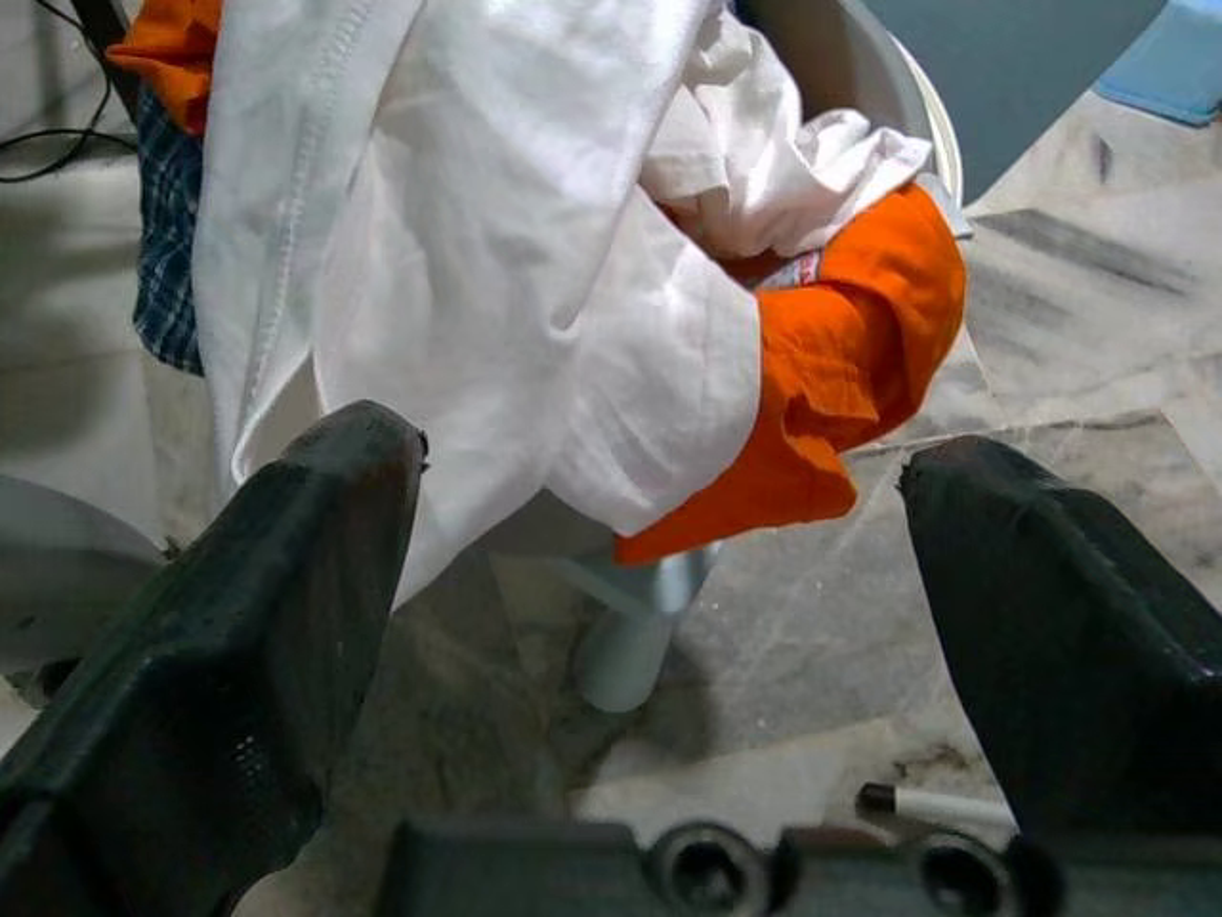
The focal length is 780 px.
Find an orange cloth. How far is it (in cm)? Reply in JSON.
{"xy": [854, 342], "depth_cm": 28.2}
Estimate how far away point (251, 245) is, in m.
0.240
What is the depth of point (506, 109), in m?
0.245
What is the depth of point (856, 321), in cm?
28.0
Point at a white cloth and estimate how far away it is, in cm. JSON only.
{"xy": [430, 237], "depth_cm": 24.1}
